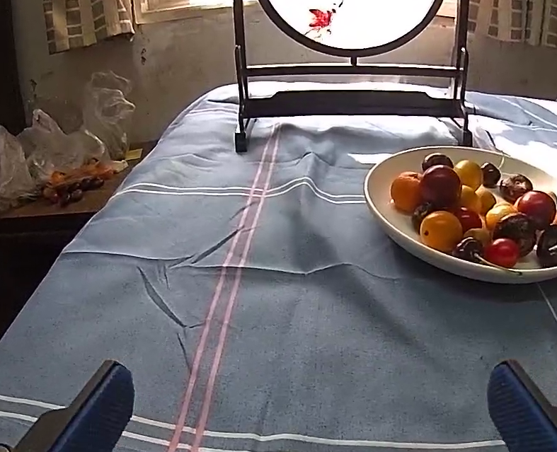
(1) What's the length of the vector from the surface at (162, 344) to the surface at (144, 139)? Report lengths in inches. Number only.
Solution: 49.3
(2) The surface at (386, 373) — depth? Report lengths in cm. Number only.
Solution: 28.2
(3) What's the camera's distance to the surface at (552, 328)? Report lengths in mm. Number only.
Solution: 296
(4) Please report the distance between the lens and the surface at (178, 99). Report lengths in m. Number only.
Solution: 1.401
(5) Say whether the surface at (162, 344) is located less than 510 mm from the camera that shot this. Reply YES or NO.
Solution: YES.
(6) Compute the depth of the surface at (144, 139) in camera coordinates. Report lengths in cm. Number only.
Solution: 144.5
